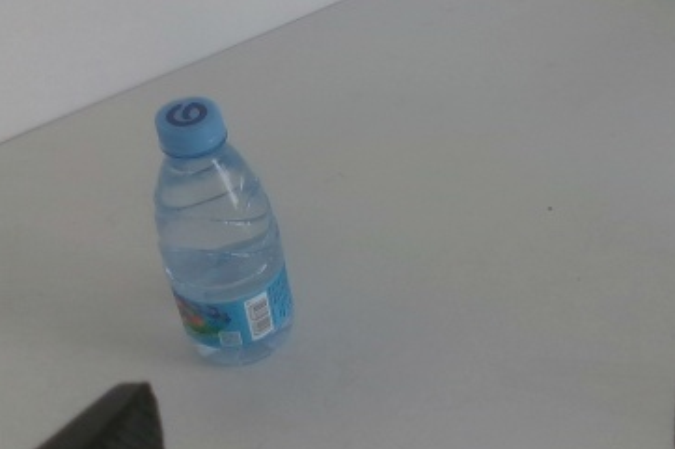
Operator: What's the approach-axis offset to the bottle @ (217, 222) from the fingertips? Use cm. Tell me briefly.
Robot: 29.1 centimeters more.
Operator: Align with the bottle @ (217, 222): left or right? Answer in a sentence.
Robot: For the bottle @ (217, 222), it's left.
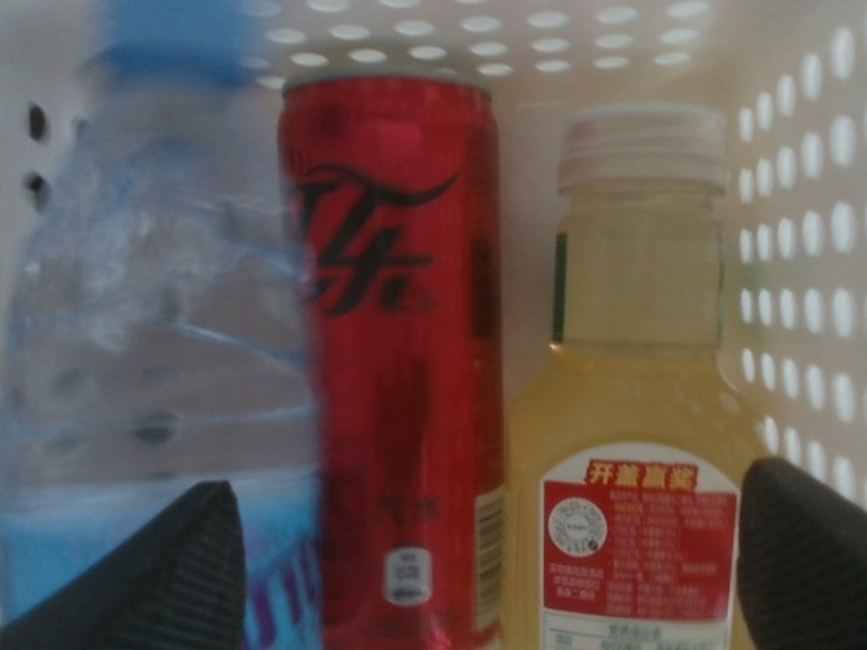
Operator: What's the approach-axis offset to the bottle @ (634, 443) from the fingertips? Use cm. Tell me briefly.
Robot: 5.6 centimeters more.
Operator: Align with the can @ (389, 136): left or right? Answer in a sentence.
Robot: For the can @ (389, 136), it's left.
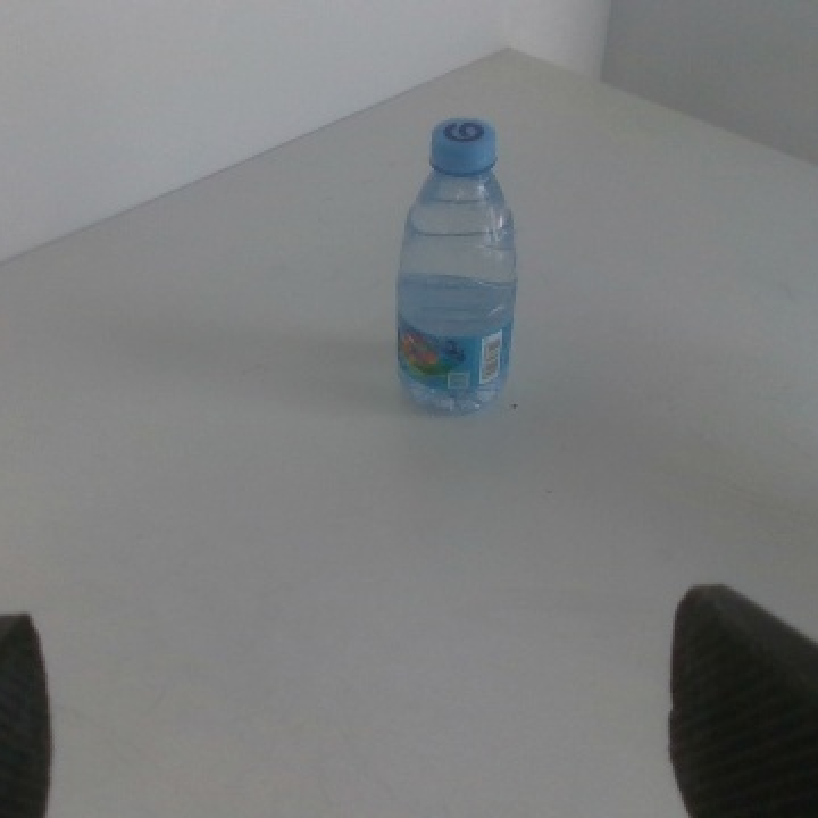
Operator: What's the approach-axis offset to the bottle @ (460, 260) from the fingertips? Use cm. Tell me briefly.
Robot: 40.7 centimeters more.
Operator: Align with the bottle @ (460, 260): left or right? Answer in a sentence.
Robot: For the bottle @ (460, 260), it's right.
